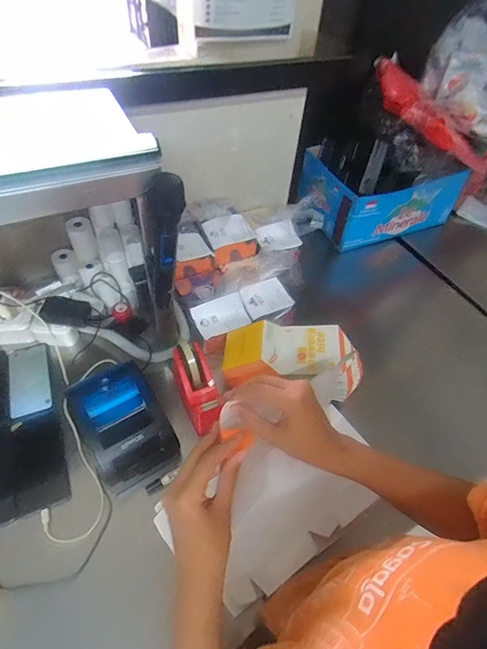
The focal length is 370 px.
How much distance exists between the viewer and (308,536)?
0.56 meters

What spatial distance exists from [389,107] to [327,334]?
575mm

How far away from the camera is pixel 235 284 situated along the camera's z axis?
0.79 meters

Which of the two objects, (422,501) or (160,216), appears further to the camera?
(160,216)

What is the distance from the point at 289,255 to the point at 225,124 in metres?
0.33

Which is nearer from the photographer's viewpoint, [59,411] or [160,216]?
[160,216]

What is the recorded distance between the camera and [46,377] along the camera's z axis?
0.71 metres

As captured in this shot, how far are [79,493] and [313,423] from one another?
1.409 ft

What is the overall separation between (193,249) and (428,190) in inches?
24.13

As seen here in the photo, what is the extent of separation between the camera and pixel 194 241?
2.761ft

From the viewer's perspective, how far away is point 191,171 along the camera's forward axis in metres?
0.88

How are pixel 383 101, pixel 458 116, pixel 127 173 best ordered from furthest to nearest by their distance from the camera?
pixel 458 116 > pixel 383 101 > pixel 127 173

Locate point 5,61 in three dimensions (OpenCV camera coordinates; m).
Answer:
(-0.388, -0.428, 0.607)

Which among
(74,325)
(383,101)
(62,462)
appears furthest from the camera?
(383,101)

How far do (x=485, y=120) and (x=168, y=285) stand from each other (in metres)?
0.94

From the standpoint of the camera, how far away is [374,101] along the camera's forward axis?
880mm

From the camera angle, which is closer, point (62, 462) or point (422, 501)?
point (422, 501)

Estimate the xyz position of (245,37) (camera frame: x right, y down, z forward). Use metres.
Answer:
(0.003, -0.549, 0.713)

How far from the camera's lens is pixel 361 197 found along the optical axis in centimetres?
92.2

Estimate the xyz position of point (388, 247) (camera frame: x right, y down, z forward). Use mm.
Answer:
(415, -220, 1065)

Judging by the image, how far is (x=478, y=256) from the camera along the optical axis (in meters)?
1.25

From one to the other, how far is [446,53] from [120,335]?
0.96 m

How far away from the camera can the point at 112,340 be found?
0.75m
